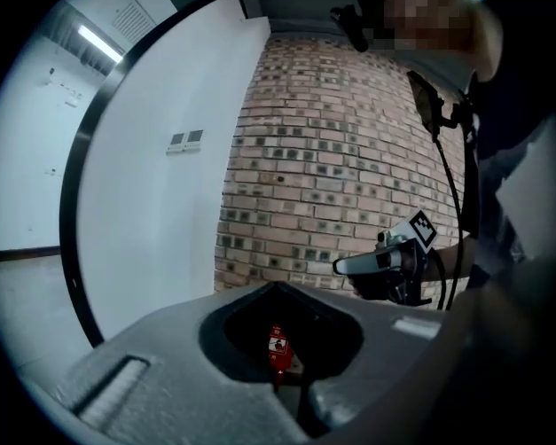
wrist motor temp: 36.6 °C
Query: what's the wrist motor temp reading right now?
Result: 36.6 °C
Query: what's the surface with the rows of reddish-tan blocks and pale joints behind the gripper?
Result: a brick wall
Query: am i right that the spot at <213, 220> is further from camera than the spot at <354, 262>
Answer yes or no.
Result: Yes.
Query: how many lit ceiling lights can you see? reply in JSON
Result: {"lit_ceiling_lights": 1}
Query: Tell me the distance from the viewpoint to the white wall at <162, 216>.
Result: Approx. 0.423 meters.
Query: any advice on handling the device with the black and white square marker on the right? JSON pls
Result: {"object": "device with square marker", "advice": "hold it by the body, keep the marker uncovered and don't tug the cable"}
